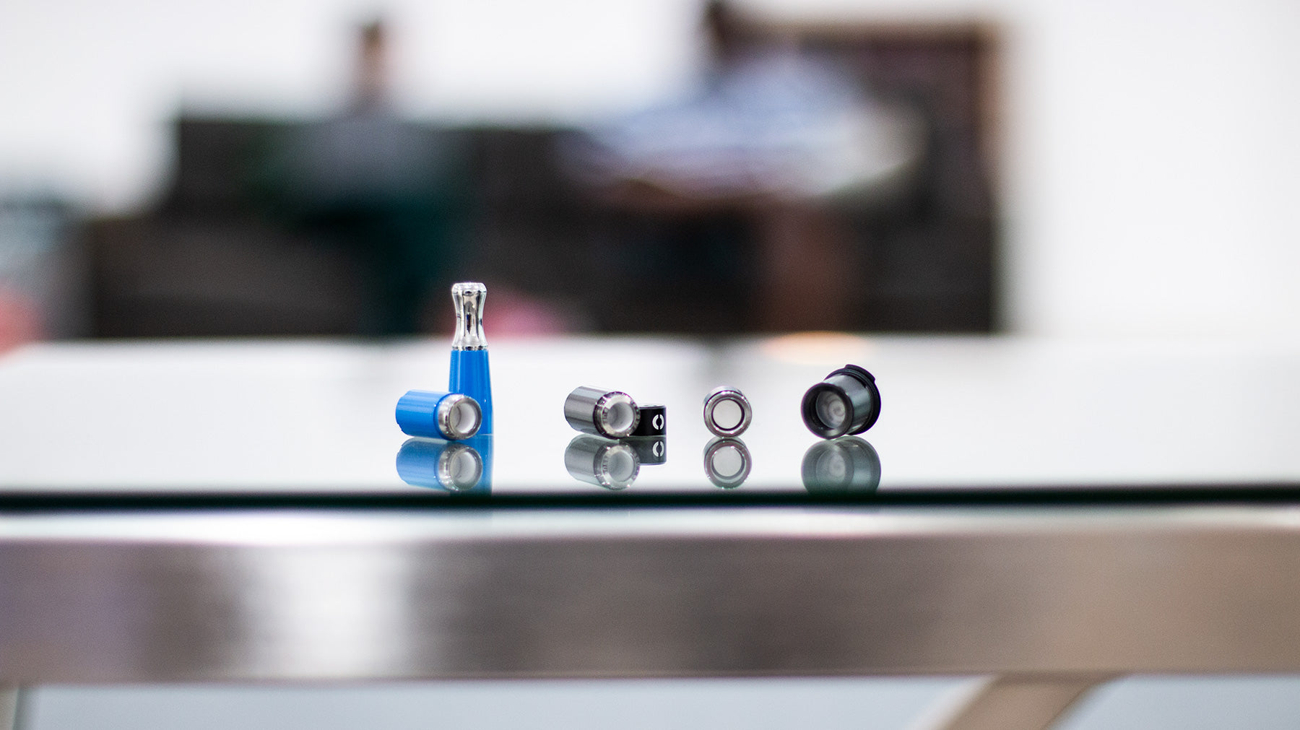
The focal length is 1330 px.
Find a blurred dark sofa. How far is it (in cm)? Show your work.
Position in the image: (562, 225)
Edges: (94, 271), (984, 193)
Apparent span = sqrt((984 - 94)^2 + (271 - 193)^2) = 893 px
Real span ≈ 200.0 cm
Depth = focal length * real span / apparent span = 1330 * 200.0 / 893 = 297.9 cm
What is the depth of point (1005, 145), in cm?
382.0
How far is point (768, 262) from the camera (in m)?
3.105
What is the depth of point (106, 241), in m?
2.714
